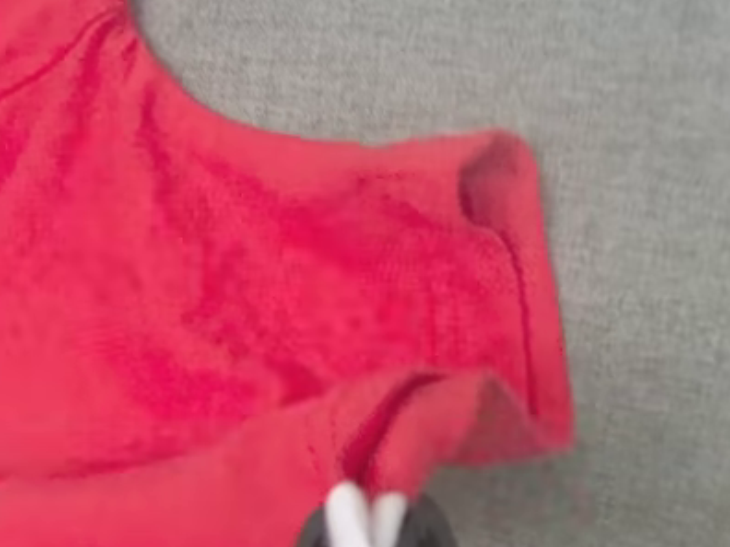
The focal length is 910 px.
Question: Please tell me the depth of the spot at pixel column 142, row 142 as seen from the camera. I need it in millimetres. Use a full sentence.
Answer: From the lens, the spot at pixel column 142, row 142 is about 204 millimetres away.

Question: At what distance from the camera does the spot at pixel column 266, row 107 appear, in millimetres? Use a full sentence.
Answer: The distance between the lens and the spot at pixel column 266, row 107 is 199 millimetres.

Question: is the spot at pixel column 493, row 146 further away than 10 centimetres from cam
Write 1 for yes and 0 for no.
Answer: 1

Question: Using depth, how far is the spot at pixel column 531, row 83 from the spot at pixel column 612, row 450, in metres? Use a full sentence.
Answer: As the crow flies, the spot at pixel column 531, row 83 to the spot at pixel column 612, row 450 is 0.068 metres.

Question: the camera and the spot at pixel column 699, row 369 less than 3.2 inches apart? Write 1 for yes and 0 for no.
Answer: 0

